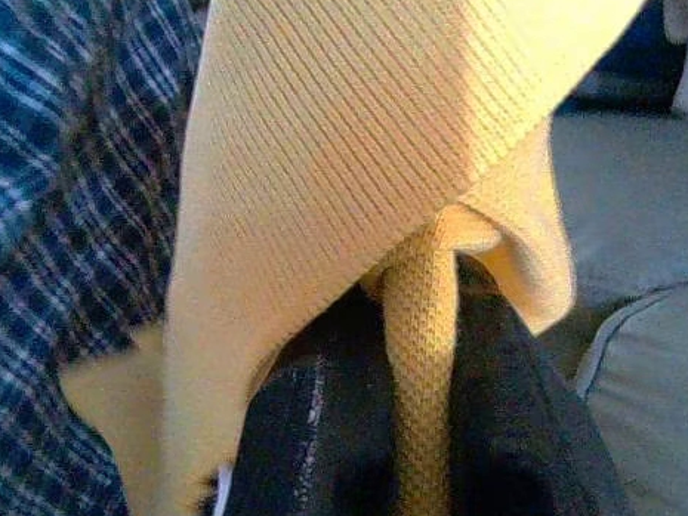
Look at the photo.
- Compute the depth of the surface at column 237, row 80 in camera coordinates. [inches] Number only.
= 2.9
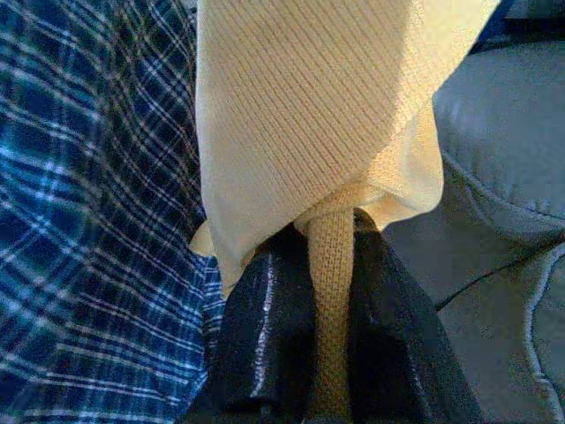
- Compute the depth of the surface at column 374, row 226 in camera coordinates. [inches] Number only.
= 2.9
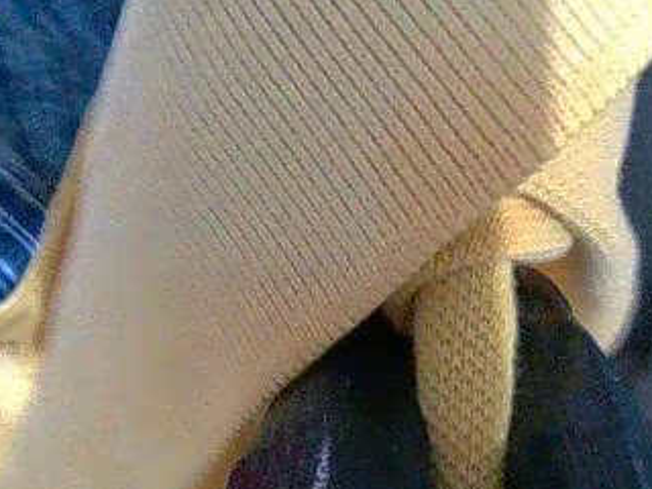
- Compute the depth of the surface at column 329, row 420 in camera coordinates. [inches] Number only.
= 2.5
